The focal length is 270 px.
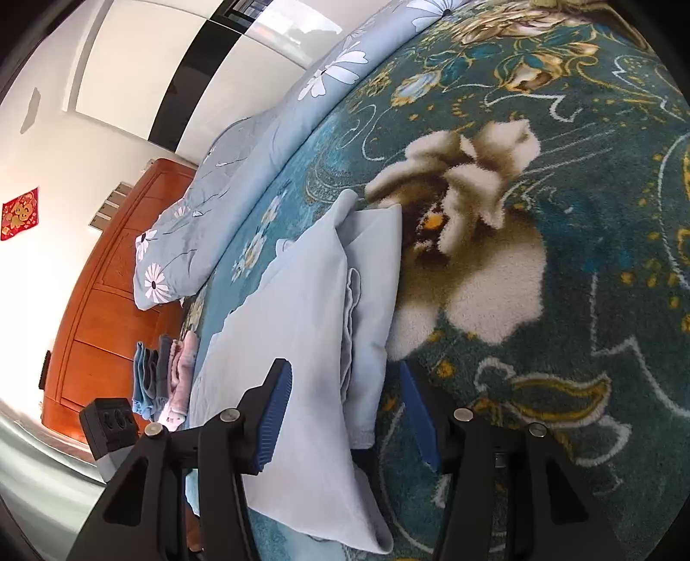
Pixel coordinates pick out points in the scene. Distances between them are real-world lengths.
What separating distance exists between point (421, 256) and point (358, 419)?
91mm

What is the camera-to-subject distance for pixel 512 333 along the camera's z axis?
86mm

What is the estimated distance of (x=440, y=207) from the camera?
0.137m

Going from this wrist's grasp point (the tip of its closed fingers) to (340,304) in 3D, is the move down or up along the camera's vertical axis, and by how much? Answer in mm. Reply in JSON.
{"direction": "up", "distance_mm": 32}

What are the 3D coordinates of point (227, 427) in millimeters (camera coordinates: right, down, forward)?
(-36, 41, 69)

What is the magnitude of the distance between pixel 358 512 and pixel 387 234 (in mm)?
151

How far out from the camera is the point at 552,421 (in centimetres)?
6.1

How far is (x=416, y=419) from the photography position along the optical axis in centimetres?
8.5

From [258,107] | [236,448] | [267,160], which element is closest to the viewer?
[236,448]

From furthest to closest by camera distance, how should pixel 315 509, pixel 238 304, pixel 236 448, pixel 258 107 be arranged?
1. pixel 258 107
2. pixel 238 304
3. pixel 315 509
4. pixel 236 448

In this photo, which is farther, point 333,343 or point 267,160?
point 267,160

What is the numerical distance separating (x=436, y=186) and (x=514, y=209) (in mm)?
58

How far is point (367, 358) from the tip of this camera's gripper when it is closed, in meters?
0.012

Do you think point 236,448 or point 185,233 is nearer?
point 236,448

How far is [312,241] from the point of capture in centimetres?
20.0

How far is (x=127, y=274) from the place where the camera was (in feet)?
3.109

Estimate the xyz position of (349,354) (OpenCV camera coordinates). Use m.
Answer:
(0.003, 0.030, 0.137)

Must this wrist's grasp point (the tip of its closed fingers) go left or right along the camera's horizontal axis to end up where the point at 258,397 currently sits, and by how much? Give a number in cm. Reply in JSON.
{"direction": "left", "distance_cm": 3.3}

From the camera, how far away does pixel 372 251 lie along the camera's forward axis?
0.510ft

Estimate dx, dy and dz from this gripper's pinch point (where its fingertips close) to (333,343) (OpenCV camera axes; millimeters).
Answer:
(-7, -11, 13)

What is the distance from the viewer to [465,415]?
7.2 centimetres

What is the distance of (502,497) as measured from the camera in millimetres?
61

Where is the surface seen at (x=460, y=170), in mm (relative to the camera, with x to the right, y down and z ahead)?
(69, -75, 133)

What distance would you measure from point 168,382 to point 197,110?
72.33 inches

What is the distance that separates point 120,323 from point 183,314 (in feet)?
1.068

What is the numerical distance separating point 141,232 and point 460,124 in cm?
150.2

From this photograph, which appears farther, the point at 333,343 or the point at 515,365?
the point at 333,343
